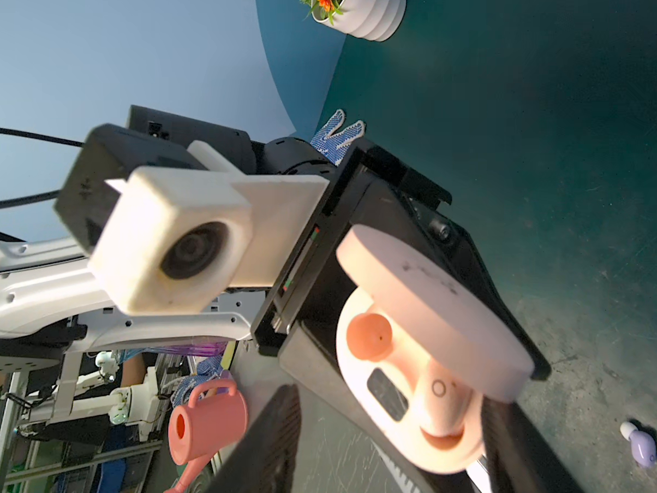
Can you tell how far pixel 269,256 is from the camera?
158 millimeters

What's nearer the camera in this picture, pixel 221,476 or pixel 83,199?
pixel 221,476

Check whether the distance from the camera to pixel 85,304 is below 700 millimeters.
yes

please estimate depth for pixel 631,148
281 millimeters

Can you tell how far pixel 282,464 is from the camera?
85 millimeters

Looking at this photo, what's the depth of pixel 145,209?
93 millimeters

